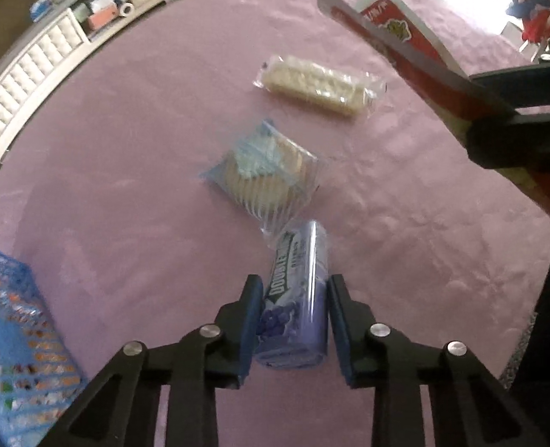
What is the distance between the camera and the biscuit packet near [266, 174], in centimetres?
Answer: Close to 15.5 cm.
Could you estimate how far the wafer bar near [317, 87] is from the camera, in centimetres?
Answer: The camera is 18.3 cm from the wafer bar near [317, 87].
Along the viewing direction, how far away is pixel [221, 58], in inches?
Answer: Estimated at 8.6 in.
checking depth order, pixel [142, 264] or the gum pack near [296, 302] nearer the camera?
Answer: The gum pack near [296, 302], by the look of it.
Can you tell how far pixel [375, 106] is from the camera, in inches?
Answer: Estimated at 7.5 in.
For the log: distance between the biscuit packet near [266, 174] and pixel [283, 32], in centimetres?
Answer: Around 19.1 cm, point to point.
